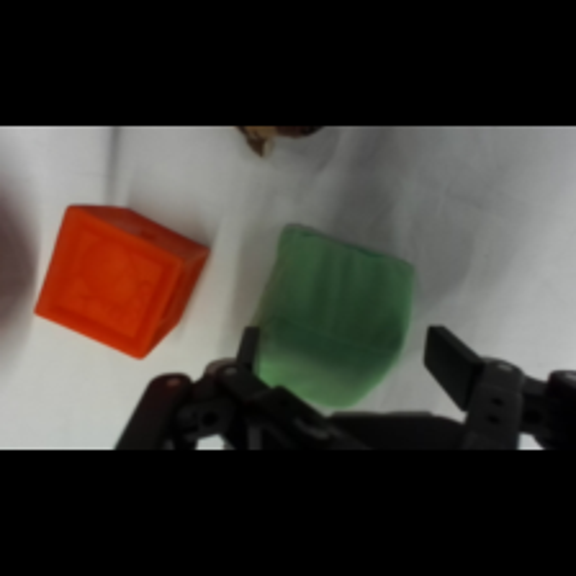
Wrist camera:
Tell me which of pixel (322,181) and the red cube at (122,279) is more distant from the lens. Answer in a sentence.
Pixel (322,181) is the more distant one.

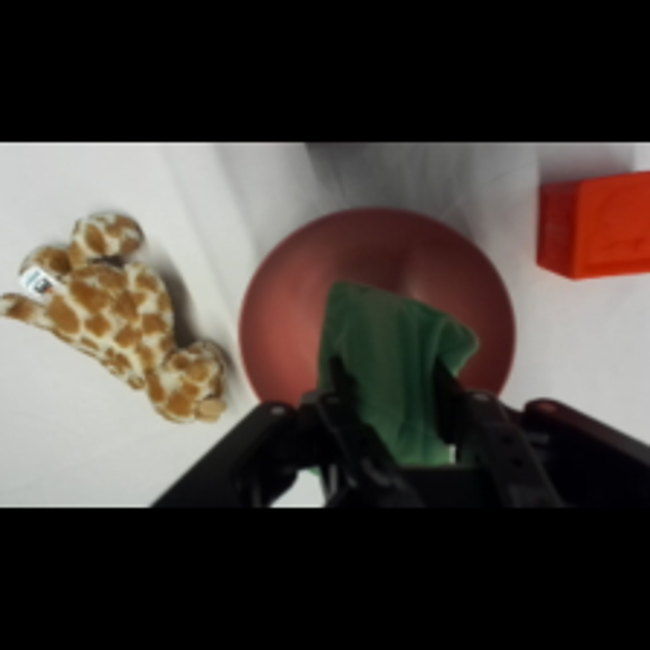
Tell me which of the green triangle at (393,369) and the pink bowl at (349,251) is more distant from the lens. Answer in a sentence.
The pink bowl is the more distant one.

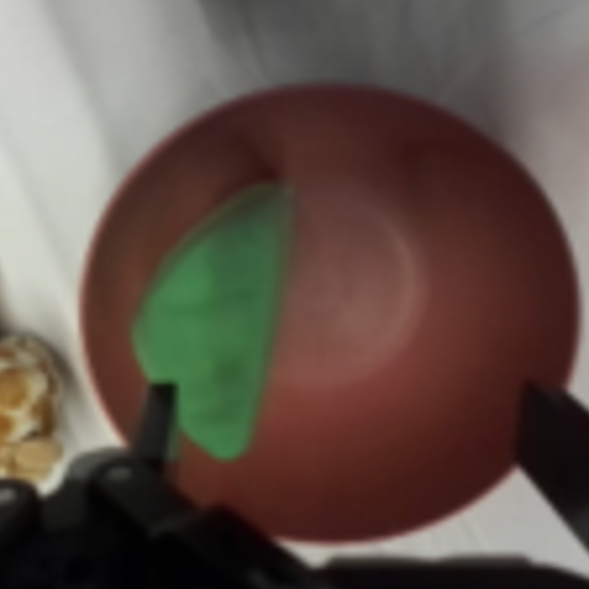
Tell me which of pixel (207,118) and pixel (349,70) is more distant from the lens. Answer in a sentence.
Pixel (349,70) is the more distant one.

